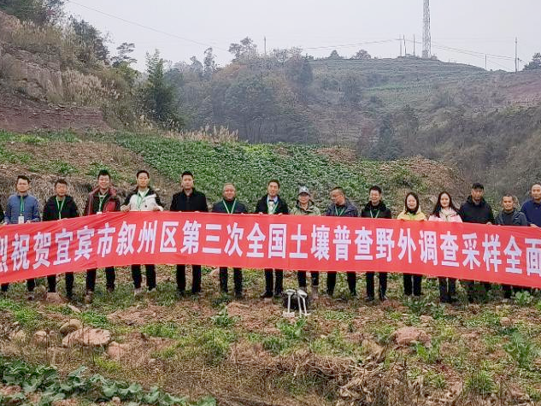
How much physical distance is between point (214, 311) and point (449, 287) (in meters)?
3.16

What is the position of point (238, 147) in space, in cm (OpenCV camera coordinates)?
(-124, -211, 2624)

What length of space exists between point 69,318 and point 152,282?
1.74m

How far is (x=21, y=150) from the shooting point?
18766mm

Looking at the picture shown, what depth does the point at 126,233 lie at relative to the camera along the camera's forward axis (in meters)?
9.22

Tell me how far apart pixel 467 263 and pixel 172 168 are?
14208 millimetres

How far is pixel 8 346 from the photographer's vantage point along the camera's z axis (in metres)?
6.52

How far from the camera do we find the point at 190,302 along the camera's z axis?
29.7ft

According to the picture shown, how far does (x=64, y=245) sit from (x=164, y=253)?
136cm

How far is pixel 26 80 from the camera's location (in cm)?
2722

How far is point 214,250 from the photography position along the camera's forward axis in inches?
363

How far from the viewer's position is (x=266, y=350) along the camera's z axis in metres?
6.76

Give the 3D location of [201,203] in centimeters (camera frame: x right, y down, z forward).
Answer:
(-95, 0, 947)

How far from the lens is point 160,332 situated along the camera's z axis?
290 inches

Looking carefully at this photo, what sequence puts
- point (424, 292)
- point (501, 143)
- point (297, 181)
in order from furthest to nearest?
point (501, 143) → point (297, 181) → point (424, 292)

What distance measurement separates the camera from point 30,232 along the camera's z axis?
922 cm

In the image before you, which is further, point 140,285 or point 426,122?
point 426,122

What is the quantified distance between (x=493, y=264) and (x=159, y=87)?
27012 millimetres

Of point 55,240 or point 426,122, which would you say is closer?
point 55,240

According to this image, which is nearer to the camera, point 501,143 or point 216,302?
point 216,302

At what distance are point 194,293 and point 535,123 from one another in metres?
39.2

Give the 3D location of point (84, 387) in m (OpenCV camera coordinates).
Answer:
(-1.48, 1.46, 5.41)

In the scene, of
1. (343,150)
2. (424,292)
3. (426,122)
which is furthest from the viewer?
(426,122)
